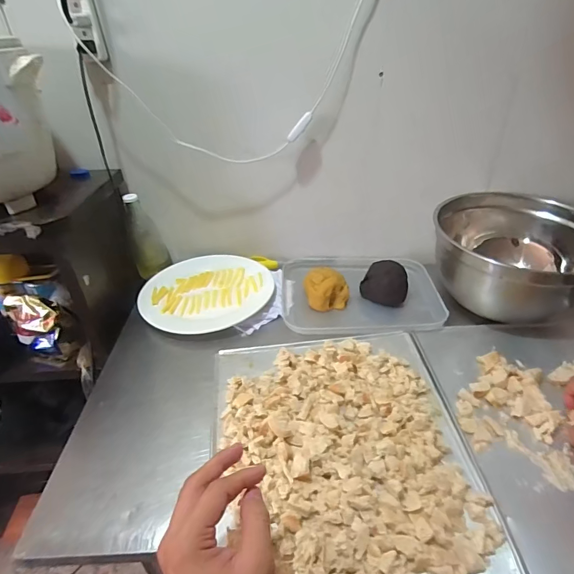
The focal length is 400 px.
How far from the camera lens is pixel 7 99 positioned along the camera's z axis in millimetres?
552

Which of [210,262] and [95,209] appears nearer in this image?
[95,209]

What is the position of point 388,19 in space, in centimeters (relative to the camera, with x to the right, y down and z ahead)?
(16.7, -43.1, 67.8)

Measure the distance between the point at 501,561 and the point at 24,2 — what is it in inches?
40.89

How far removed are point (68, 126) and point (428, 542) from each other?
0.892 m

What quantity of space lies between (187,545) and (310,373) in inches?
13.58

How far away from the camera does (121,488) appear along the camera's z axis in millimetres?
456

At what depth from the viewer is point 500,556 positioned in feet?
1.278

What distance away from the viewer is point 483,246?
81.6 cm

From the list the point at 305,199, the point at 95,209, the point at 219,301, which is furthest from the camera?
the point at 305,199

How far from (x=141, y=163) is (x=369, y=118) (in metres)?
0.446

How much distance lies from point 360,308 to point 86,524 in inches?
21.62

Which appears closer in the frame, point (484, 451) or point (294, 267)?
point (484, 451)

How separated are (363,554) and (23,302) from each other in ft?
2.243

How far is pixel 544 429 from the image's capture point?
1.639ft

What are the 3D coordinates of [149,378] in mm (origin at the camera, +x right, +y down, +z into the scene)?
(-213, 145, 617)

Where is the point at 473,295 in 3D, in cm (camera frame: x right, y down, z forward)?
(34.3, 1.9, 70.9)

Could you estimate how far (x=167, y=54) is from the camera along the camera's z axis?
72.8 cm

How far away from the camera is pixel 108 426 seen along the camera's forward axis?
0.535 meters

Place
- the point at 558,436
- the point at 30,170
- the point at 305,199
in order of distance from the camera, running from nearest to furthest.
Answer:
1. the point at 558,436
2. the point at 30,170
3. the point at 305,199

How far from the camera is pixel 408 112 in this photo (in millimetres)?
760

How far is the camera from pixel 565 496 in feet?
1.421
